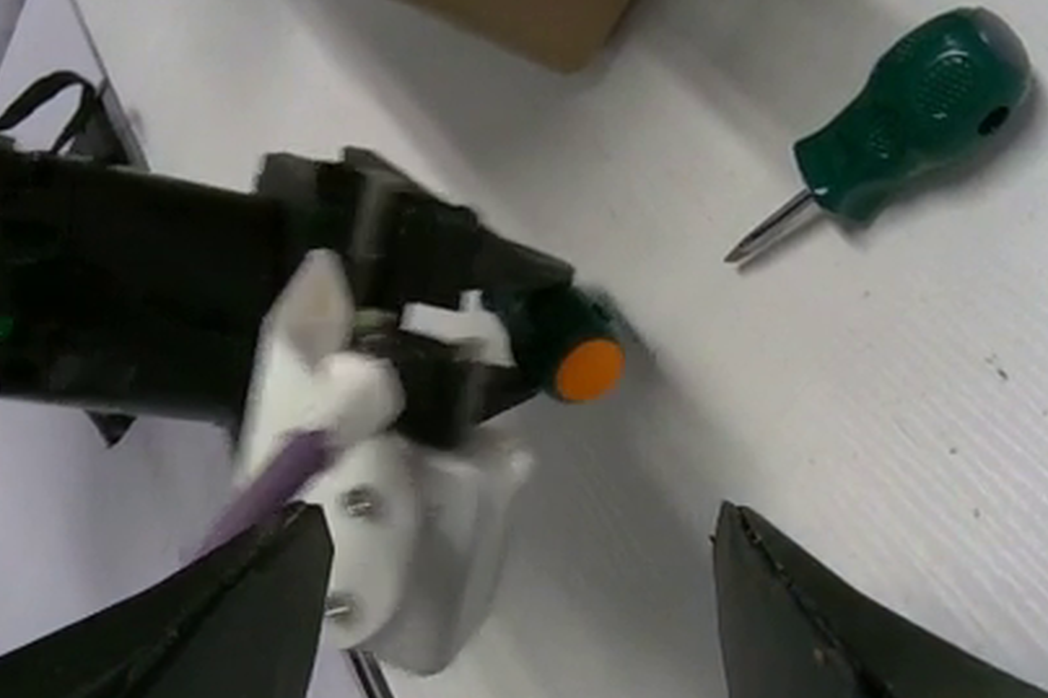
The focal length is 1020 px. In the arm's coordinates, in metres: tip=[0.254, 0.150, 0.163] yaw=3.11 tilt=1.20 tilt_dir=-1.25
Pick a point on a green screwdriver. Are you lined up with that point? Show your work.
Green screwdriver: at (945, 89)
Where the gripper would land, going straight down: (933, 562)
Error right in the image ≈ 0.022 m
Error up in the image ≈ 0.112 m
Image right, in the arm's axes = (cos(yaw), sin(yaw)) = (cos(3.11), sin(3.11)) = (-1.000, 0.032)
Image up, in the arm's axes = (-sin(yaw), cos(yaw)) = (-0.032, -1.000)
Move = error right × image right + error up × image up = 0.022 × (-1.000, 0.032) + 0.112 × (-0.032, -1.000) = (-0.026, -0.111) m
New position = tip + move = (0.254, 0.150) + (-0.026, -0.111) = (0.228, 0.039) m
Length of the move = √((-0.026)² + (-0.111)²) = 0.114 m
Lined up (within 0.02 m)? 0.114 ≥ 0.02, so no
